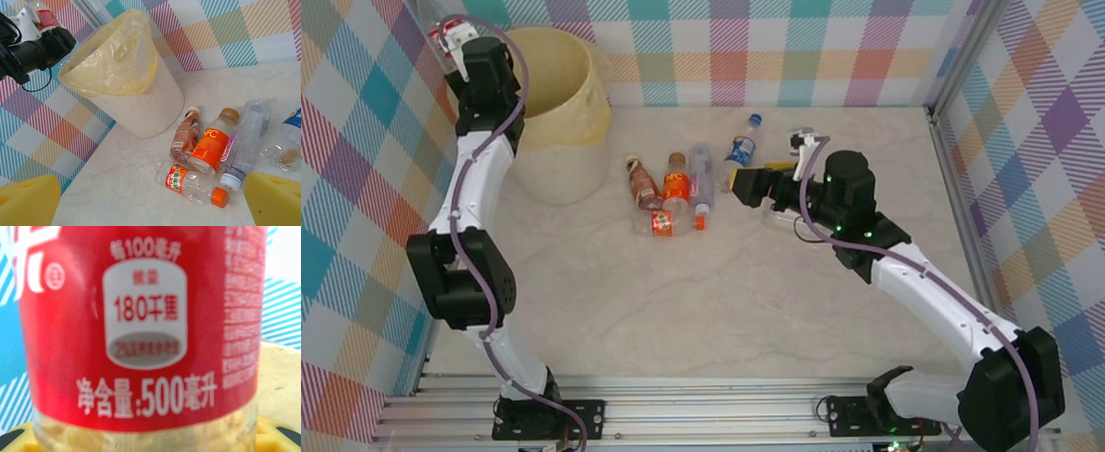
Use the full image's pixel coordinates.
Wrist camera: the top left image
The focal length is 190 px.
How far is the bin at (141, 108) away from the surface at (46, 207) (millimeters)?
About 406 millimeters.
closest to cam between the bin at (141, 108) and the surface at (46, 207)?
The surface at (46, 207).
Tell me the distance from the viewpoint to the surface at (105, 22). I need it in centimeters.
About 74 centimeters.
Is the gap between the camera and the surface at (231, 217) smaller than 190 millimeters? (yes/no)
No.
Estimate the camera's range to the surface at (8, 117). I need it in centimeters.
About 59 centimeters.
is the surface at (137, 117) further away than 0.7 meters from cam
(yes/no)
No.
